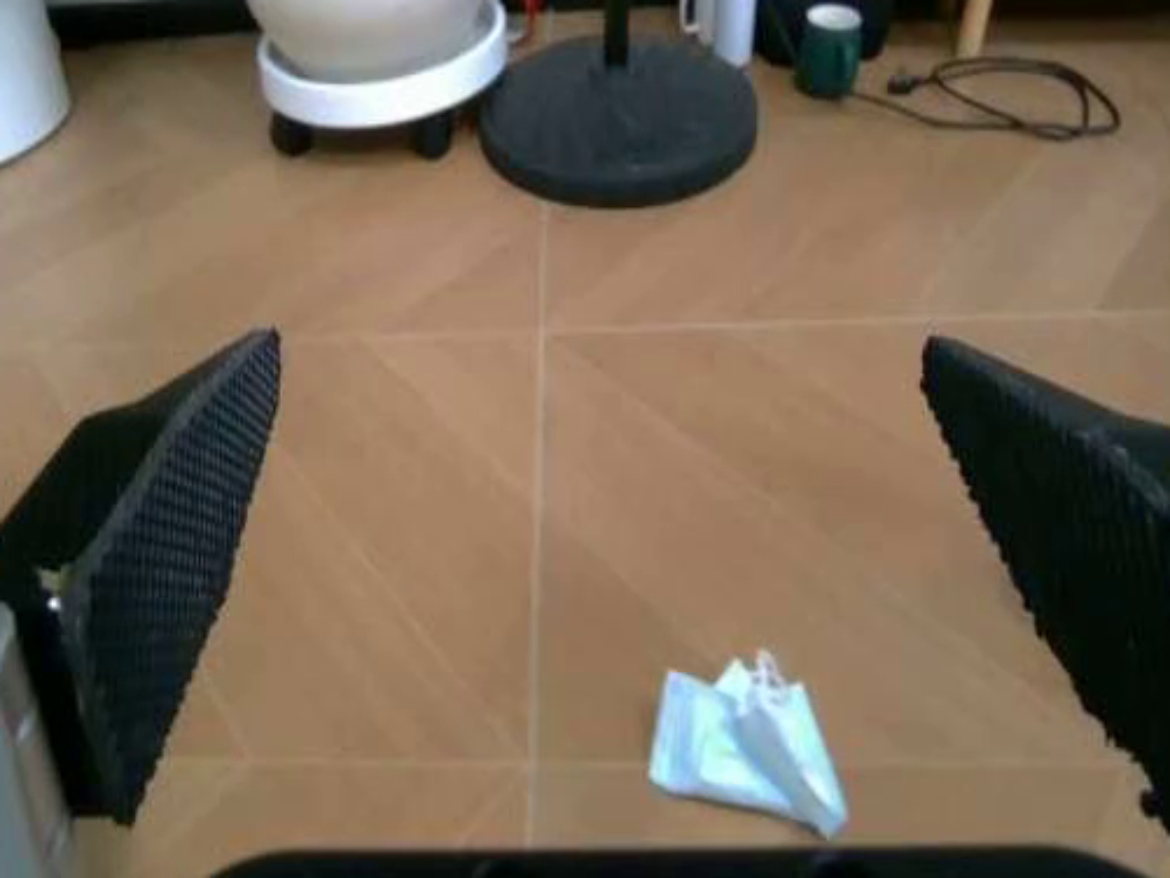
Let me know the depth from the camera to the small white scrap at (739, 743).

50.5 cm

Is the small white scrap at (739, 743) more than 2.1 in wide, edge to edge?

yes

